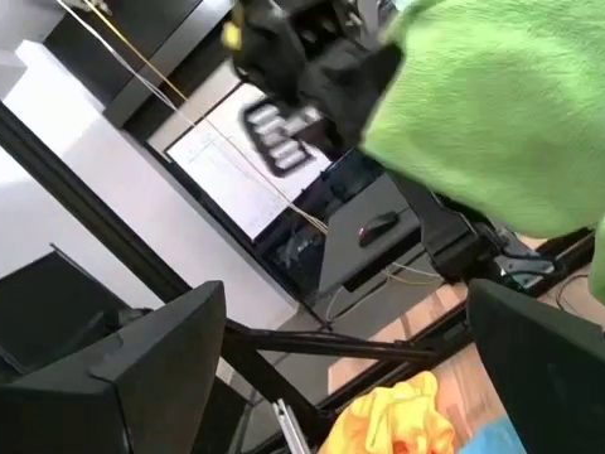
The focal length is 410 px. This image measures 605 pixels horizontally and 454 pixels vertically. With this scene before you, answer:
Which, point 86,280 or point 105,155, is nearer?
point 86,280

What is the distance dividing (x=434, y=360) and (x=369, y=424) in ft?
0.48

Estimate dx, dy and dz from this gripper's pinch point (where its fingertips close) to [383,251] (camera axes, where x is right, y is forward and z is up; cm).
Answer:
(18.5, 87.9, -4.1)

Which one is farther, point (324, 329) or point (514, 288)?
point (324, 329)

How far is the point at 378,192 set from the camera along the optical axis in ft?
4.55

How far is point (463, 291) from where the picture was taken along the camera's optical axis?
0.70 m

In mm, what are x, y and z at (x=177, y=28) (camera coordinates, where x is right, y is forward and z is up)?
(-957, 3138, 1519)

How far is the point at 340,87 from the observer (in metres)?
0.28

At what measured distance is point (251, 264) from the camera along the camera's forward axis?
3.41 metres

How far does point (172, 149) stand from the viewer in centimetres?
307.2

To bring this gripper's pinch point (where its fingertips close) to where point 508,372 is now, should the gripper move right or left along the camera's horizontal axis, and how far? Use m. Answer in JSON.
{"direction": "right", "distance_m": 0.031}

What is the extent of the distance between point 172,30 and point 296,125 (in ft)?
10.91

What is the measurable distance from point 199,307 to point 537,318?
0.07 metres

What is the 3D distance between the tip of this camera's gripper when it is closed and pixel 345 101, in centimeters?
20.1

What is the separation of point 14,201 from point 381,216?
263.9 centimetres

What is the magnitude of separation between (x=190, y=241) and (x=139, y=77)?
1322 millimetres

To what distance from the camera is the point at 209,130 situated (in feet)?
9.93

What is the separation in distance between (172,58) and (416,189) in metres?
3.12

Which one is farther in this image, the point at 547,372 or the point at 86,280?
the point at 86,280

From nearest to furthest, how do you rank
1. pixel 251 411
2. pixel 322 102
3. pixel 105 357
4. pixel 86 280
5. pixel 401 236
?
pixel 105 357, pixel 322 102, pixel 401 236, pixel 86 280, pixel 251 411

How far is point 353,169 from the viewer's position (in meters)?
3.10

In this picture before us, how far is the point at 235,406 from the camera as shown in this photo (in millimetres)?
2998

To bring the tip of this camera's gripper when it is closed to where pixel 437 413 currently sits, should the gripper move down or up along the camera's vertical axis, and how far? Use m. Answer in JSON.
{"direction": "down", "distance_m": 0.215}

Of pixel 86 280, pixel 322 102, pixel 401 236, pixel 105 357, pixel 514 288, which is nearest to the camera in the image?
pixel 105 357

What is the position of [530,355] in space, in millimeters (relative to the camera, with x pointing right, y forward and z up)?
(45, 79, -25)

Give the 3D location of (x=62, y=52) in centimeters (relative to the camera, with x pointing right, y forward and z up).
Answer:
(-181.9, 312.1, 132.4)

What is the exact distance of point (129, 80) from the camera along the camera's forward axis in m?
3.18
